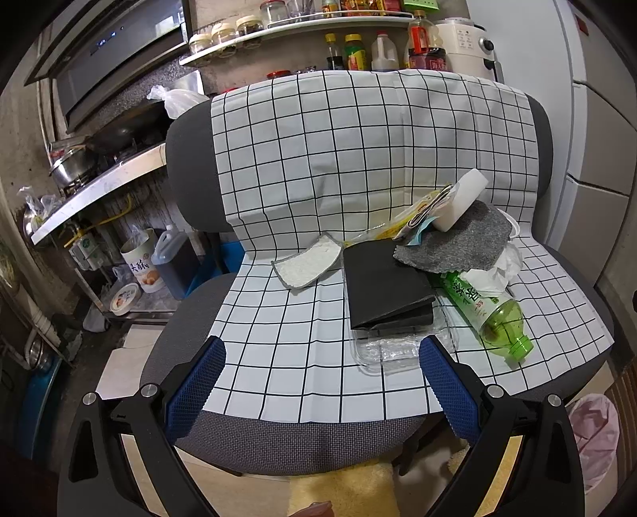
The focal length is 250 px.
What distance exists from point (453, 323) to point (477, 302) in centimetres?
5.0

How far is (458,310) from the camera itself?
30.3 centimetres

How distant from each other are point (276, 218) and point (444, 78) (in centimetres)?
43.9

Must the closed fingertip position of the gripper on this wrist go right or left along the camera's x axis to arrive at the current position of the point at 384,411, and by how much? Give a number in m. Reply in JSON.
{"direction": "right", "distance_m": 0.067}

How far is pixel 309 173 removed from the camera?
1.281ft

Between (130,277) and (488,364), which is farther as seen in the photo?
(130,277)

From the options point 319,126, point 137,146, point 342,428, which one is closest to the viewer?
point 342,428

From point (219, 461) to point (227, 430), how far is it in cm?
4.6

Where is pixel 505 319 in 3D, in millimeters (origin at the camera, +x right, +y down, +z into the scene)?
(220, 58, 230)

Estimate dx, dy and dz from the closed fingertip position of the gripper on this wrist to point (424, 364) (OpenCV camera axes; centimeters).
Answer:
(4.9, 0.9, -2.8)

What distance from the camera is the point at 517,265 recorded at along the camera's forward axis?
0.879ft

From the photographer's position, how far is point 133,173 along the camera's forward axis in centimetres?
46.9

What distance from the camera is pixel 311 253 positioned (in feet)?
1.551

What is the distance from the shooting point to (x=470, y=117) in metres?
0.336

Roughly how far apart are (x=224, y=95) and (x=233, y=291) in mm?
380

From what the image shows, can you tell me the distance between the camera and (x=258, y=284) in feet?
1.439

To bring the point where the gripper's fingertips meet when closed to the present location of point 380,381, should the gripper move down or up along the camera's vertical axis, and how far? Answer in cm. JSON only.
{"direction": "down", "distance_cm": 8.9}

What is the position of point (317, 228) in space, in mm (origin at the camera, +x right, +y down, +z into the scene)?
(-7, -80, 463)

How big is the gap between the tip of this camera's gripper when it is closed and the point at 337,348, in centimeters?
18.3

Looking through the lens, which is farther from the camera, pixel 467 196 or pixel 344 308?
pixel 344 308

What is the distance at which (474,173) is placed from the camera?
272 millimetres

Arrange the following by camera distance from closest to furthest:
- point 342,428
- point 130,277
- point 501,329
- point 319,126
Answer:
point 342,428, point 501,329, point 319,126, point 130,277

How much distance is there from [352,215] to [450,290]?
22.1 cm

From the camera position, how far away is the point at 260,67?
62.2 centimetres

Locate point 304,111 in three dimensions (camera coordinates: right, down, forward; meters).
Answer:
(-0.027, -0.269, 0.349)

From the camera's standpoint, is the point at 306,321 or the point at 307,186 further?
the point at 307,186

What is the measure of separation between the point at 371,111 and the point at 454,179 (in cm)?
20.1
